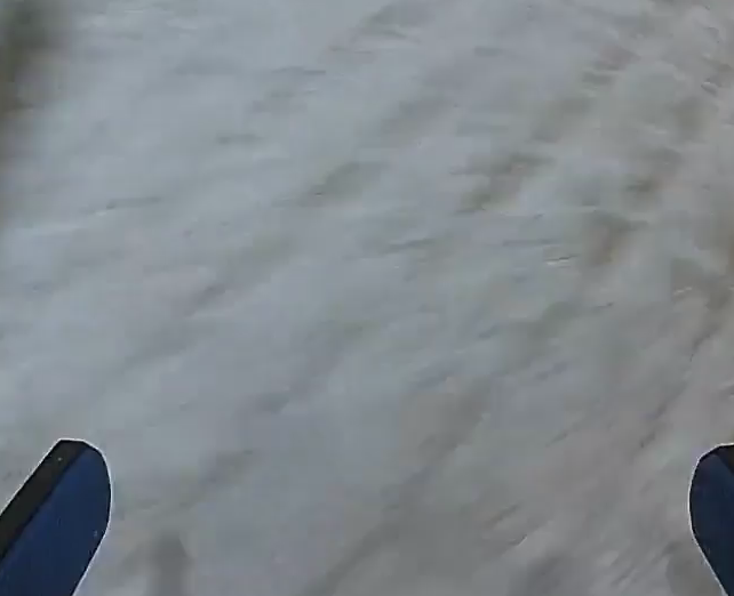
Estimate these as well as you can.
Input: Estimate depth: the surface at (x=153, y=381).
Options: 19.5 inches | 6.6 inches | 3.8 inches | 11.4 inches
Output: 6.6 inches
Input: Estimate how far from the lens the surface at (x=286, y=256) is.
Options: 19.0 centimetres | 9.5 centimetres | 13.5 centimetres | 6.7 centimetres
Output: 19.0 centimetres
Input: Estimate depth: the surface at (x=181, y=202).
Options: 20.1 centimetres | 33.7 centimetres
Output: 20.1 centimetres
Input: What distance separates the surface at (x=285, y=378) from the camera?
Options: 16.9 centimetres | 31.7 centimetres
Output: 16.9 centimetres
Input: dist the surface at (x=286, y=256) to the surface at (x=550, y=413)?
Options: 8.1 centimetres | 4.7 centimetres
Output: 8.1 centimetres
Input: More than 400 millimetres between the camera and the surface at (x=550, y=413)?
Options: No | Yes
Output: No
